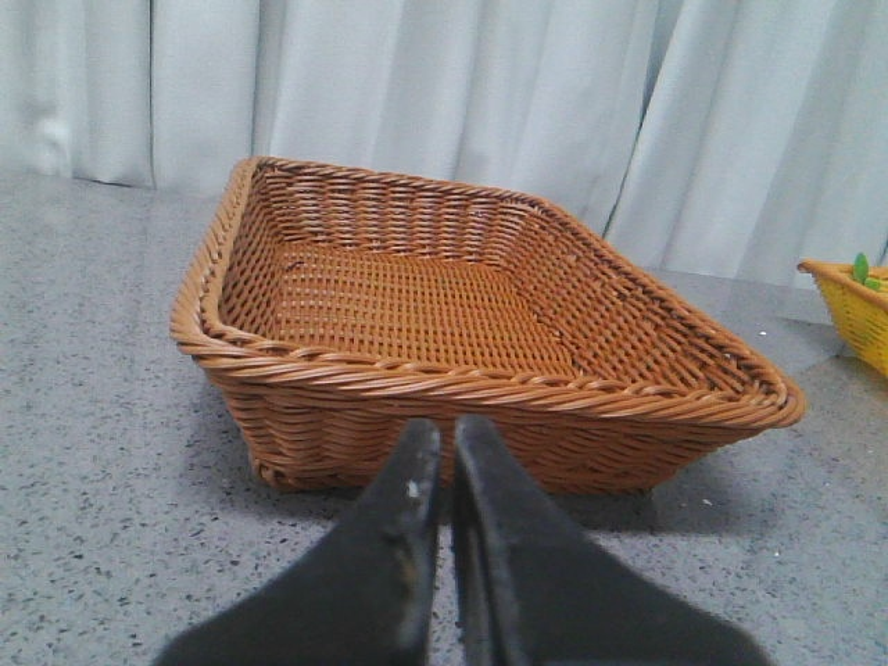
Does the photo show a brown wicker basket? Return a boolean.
true

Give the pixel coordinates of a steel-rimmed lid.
I can't see the steel-rimmed lid here.

